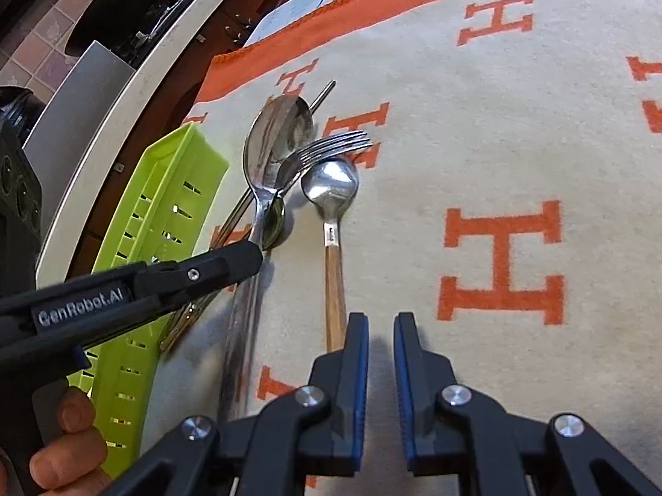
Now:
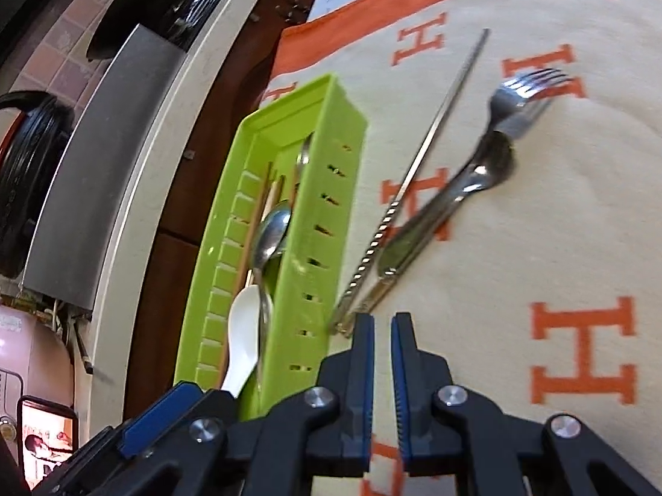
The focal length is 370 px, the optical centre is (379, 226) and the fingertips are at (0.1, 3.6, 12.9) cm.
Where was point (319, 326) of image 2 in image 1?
[150, 340]
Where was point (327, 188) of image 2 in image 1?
[170, 228]
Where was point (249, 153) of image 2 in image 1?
[148, 179]
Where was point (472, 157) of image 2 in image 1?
[261, 220]
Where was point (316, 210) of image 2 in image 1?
[155, 247]
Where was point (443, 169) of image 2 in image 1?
[249, 225]
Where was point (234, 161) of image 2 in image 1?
[133, 187]
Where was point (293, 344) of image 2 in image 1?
[125, 351]
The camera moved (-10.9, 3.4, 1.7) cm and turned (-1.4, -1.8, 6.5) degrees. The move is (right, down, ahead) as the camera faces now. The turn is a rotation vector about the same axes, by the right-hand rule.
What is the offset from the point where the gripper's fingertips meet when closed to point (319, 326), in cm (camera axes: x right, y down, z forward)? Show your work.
Same point in image 1: (150, 340)
Lens distortion: too large to triangulate
Estimated depth: about 20.4 cm
Right of the camera: about -3.4 cm
Down from the camera: about 5.7 cm
From the fingertips = (right, down, depth) - fingertips = (-3.4, 5.7, 20.4) - (0.1, 3.6, 12.9) = (-3.5, 2.1, 7.5) cm
Between the fingers? no
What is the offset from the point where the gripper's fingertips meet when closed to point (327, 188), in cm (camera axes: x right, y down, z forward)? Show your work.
Same point in image 1: (170, 228)
Lens distortion: too large to triangulate
Estimated depth: about 21.9 cm
Right of the camera = (x - centre x) * depth / focal length = (327 - 379) * 21.9 / 370 = -3.1 cm
Down from the camera = (y - centre y) * depth / focal length = (188 - 226) * 21.9 / 370 = -2.2 cm
From the fingertips = (right, down, depth) - fingertips = (-3.1, -2.2, 21.9) - (0.1, 3.6, 12.9) = (-3.2, -5.8, 9.0) cm
Between the fingers? no
